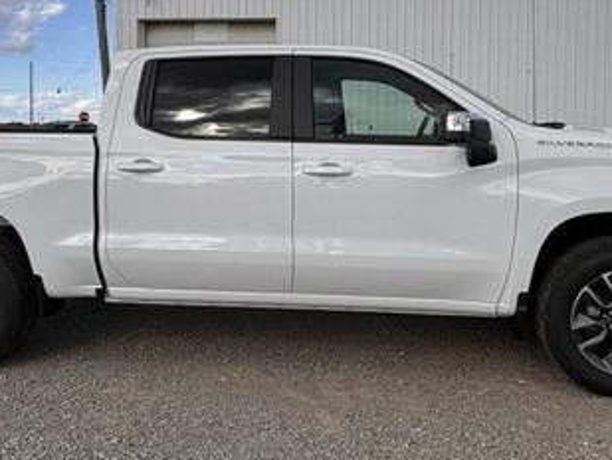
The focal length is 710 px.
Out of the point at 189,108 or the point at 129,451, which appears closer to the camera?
the point at 129,451

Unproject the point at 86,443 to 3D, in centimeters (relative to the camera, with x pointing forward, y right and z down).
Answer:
(334, -99, 95)

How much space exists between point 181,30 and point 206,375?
12.4 m

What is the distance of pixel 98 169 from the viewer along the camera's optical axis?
13.1 feet

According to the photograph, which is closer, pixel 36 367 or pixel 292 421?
pixel 292 421

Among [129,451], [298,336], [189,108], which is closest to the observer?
[129,451]

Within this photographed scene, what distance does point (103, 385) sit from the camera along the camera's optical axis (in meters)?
4.01

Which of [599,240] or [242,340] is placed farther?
[242,340]

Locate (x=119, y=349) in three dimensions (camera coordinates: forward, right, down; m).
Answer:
(4.59, -1.17, 0.74)

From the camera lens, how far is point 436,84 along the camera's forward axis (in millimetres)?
3853

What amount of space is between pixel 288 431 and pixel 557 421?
1.30 meters

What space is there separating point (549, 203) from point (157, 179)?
212 centimetres

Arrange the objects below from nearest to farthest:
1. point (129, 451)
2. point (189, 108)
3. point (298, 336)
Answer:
point (129, 451)
point (189, 108)
point (298, 336)

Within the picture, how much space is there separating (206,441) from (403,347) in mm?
1616

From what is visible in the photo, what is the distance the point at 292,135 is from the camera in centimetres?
388

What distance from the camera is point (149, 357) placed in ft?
14.6

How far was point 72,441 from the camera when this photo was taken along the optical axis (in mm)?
3363

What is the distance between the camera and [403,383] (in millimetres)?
3975

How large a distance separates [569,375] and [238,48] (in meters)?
2.57

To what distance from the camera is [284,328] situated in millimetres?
4940

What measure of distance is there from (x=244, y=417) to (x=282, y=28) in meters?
12.2

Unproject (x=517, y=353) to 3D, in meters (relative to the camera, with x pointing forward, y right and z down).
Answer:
(4.39, 1.30, 0.75)

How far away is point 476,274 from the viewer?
3.77 meters
